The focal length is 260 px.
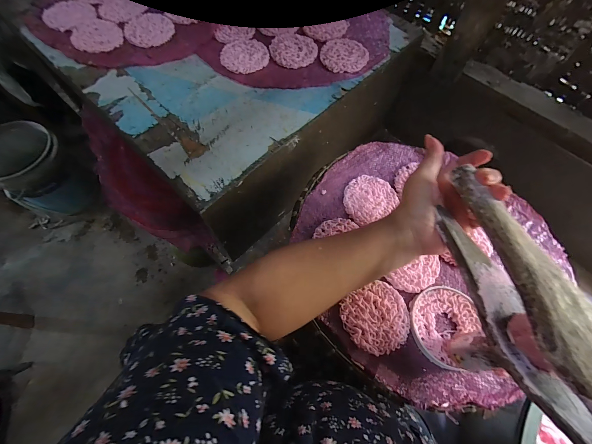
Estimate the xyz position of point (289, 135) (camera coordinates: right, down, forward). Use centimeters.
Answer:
(-0.9, -12.4, 37.5)

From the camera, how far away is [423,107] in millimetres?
580

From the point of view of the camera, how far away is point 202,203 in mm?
325

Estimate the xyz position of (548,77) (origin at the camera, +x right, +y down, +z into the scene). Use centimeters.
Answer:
(54.4, -31.2, 56.1)

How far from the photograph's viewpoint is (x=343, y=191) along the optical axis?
0.373 meters

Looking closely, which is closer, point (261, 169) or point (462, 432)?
point (261, 169)

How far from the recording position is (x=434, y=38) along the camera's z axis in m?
0.644

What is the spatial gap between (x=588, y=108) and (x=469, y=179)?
0.588 meters

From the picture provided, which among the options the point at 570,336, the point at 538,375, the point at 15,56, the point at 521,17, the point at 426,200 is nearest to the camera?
the point at 570,336

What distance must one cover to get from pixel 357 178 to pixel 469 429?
44.8cm

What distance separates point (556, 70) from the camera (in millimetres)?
547

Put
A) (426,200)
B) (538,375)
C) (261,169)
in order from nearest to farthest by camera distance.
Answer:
(538,375) → (426,200) → (261,169)

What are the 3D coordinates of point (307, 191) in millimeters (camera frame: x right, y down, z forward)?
(16, -42, 361)

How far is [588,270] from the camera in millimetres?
552

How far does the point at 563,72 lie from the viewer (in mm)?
542

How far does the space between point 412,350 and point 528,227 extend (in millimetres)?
240

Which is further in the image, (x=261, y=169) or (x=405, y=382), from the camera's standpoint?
(x=261, y=169)

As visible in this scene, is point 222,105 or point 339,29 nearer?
point 222,105

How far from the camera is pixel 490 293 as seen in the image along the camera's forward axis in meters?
0.228

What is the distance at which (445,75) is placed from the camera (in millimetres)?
559

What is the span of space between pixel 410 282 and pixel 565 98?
0.607 meters

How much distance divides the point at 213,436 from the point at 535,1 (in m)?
0.823

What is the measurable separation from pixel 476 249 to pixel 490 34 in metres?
0.603
